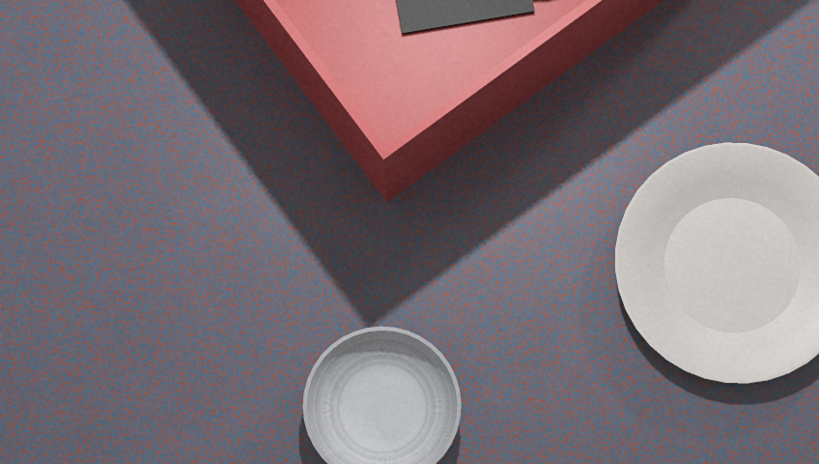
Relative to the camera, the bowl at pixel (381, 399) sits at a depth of 4.6 ft.
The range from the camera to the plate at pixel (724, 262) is 4.7 ft.
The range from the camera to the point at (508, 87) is 4.4 ft.
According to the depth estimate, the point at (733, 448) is 4.6 ft from the camera.
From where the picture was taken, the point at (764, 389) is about 4.7 ft away.
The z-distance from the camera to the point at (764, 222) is 4.7 ft.
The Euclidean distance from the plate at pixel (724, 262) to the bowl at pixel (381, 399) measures 0.9 ft.
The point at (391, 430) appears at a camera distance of 4.6 ft.
